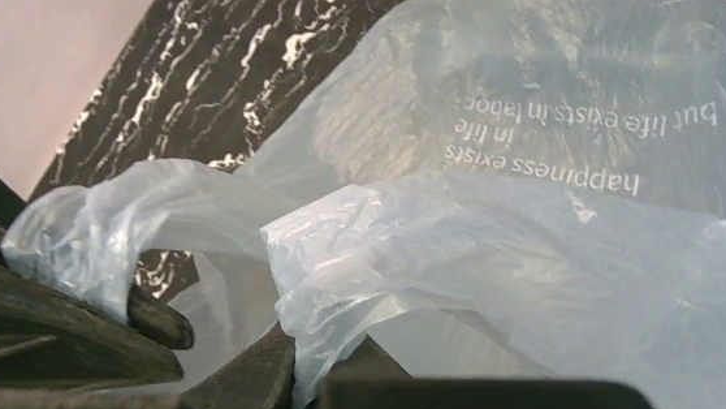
How far must the fingertips go to be at the bag located at [674, 104]? No need to be exact. approx. 27 centimetres
